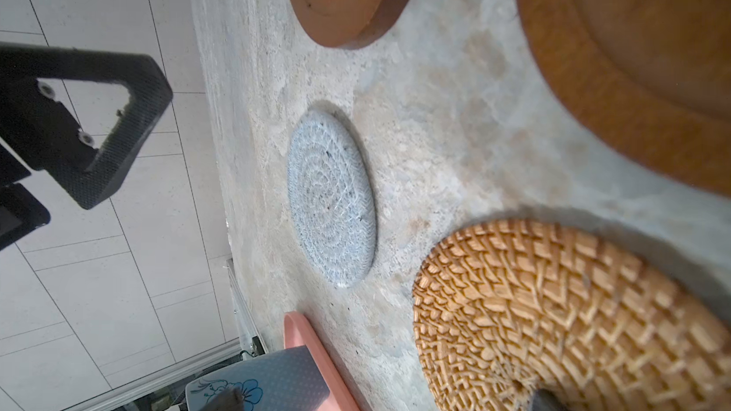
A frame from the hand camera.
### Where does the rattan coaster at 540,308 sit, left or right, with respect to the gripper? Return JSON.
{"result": "right"}

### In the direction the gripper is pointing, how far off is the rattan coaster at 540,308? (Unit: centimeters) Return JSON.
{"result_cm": 0.6}

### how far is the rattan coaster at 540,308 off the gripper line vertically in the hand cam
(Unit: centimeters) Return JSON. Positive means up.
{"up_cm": 3.2}

